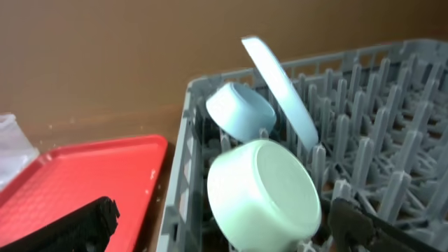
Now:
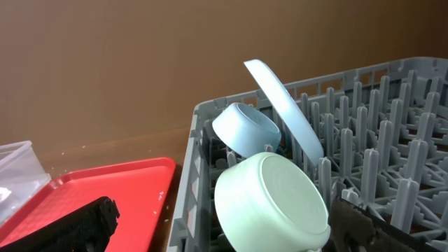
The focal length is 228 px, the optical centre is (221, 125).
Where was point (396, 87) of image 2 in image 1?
[395, 70]
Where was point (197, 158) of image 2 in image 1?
[190, 139]
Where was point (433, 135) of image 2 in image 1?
[428, 123]
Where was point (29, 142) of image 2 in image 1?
[13, 116]
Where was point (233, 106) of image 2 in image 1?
[228, 86]
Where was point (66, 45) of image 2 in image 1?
[47, 10]
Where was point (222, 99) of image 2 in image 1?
[217, 76]
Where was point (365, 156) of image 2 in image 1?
[360, 145]
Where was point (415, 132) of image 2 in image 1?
[410, 119]
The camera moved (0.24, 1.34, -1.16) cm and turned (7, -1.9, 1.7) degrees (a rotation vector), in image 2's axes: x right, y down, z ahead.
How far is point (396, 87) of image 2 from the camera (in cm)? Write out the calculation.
Same point in image 1: (395, 70)
Lens distortion: small
Without the rotation = (395, 70) rotated by (-7, 1.9, -1.7) degrees = (402, 93)
Disparity in x = 402 - 396 = 6 px, too small to triangulate
Depth by eye ≈ 47.5 cm
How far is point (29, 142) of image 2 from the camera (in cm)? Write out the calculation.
Same point in image 1: (13, 116)
Lens distortion: small
Without the rotation = (13, 116) rotated by (-7, 1.9, -1.7) degrees = (26, 150)
Disparity in y = 150 - 142 = 8 px, too small to triangulate
Depth by eye ≈ 49.0 cm
